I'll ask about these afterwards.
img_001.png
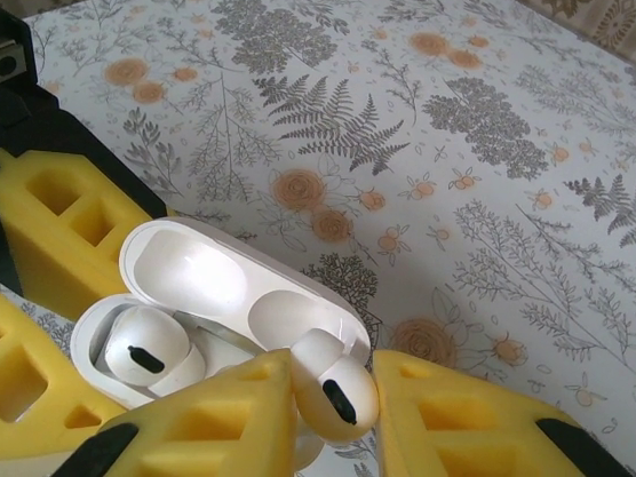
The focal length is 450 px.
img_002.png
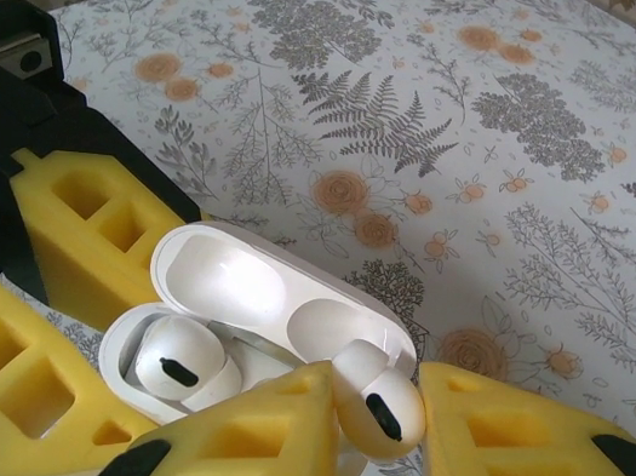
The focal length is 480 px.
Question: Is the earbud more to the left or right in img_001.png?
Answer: Left

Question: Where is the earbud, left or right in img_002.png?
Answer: Left

